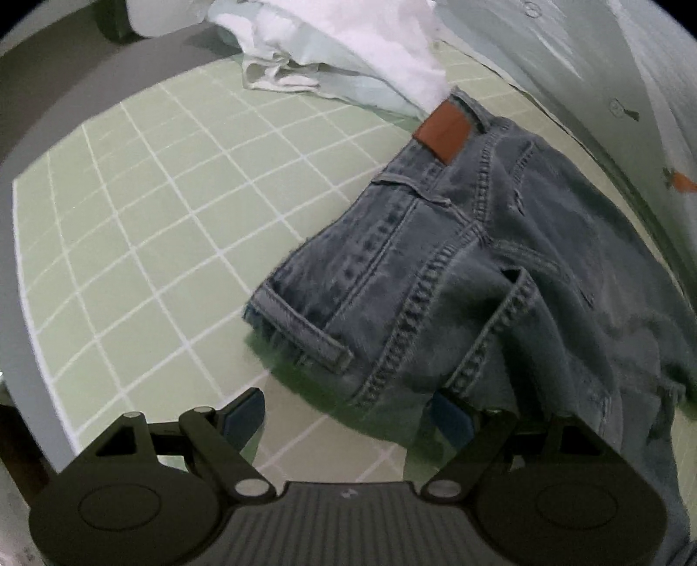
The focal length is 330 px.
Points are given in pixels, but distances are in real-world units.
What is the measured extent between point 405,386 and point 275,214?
5.27 inches

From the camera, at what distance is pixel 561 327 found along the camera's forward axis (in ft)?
0.537

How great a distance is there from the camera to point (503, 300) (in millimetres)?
141

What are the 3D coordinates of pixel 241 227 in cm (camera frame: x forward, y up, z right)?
(19.0, 5.6, -6.8)

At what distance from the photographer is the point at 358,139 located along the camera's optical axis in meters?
0.239

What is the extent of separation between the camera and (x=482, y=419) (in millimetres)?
99

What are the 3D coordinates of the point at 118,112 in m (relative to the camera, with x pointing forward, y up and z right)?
(0.206, 0.198, -0.225)

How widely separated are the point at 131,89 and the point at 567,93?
1.897 feet

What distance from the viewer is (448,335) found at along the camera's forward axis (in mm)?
147

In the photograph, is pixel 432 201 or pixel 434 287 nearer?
pixel 434 287

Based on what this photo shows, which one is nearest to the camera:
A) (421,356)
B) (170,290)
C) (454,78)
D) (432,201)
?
(421,356)

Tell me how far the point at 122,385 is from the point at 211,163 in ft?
0.531

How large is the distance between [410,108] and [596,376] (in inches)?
10.22

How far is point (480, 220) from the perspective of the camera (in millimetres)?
195

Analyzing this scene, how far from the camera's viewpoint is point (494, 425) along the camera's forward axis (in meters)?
0.087

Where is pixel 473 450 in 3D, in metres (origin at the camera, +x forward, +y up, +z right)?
(0.074, -0.035, 0.032)

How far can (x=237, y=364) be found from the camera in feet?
0.530

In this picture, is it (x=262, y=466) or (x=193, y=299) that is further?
(x=193, y=299)

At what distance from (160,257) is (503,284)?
194mm

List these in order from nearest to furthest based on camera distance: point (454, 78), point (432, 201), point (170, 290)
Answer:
point (170, 290) → point (432, 201) → point (454, 78)

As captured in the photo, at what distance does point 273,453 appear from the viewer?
149 millimetres

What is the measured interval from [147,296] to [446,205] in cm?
19.3

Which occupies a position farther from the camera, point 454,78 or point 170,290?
point 454,78
